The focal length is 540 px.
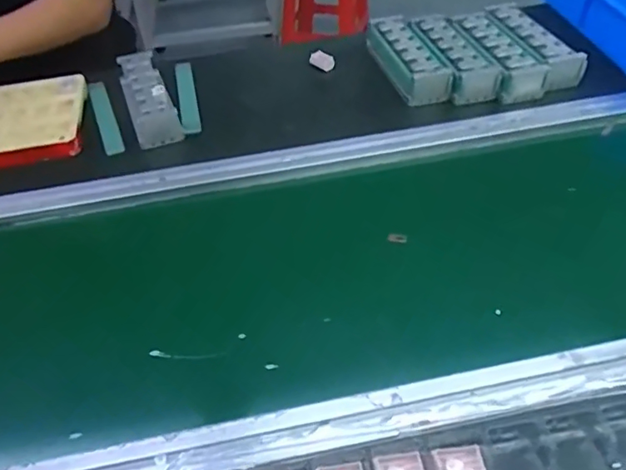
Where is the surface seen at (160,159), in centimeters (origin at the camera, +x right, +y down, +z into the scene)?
(-20.5, -10.1, 71.4)

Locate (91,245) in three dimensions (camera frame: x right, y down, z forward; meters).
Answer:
(-0.294, 0.014, 0.700)

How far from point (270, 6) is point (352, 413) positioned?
2.608 m

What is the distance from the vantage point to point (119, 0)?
7.129 ft

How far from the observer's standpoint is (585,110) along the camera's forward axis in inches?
29.38

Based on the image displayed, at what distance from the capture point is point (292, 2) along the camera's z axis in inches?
89.91

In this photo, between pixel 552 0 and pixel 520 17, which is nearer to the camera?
pixel 520 17

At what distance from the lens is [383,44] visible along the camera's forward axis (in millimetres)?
811

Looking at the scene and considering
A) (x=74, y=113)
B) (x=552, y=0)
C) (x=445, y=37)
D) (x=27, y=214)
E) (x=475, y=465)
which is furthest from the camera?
(x=552, y=0)

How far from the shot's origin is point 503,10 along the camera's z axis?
2.831ft

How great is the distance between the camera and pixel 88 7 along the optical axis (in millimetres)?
921

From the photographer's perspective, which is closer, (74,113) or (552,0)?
(74,113)

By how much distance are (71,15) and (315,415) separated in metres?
0.800

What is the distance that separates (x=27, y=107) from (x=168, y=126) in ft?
0.738

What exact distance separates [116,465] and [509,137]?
58.7cm

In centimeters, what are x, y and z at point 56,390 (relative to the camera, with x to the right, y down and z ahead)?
(-39.8, 24.1, 81.5)

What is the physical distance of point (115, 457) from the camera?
0.411 metres

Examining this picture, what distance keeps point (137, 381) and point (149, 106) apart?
0.453m

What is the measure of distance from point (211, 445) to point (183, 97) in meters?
0.527

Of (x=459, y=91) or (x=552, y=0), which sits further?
(x=552, y=0)

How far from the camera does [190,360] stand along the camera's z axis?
86.4 centimetres

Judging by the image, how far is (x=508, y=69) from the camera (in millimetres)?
739

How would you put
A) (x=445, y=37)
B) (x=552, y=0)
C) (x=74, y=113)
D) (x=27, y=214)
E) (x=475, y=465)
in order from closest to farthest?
(x=475, y=465) → (x=27, y=214) → (x=74, y=113) → (x=445, y=37) → (x=552, y=0)
